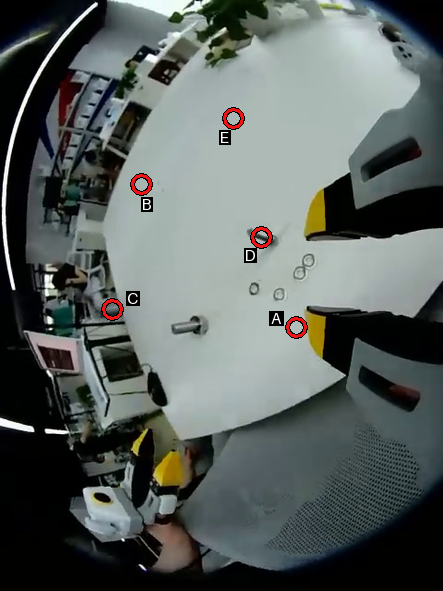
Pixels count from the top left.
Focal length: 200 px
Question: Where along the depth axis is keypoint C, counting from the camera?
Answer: ~211.1 cm

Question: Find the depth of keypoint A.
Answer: ~23.8 cm

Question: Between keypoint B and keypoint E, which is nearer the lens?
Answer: keypoint E

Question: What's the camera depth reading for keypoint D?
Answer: ~23.0 cm

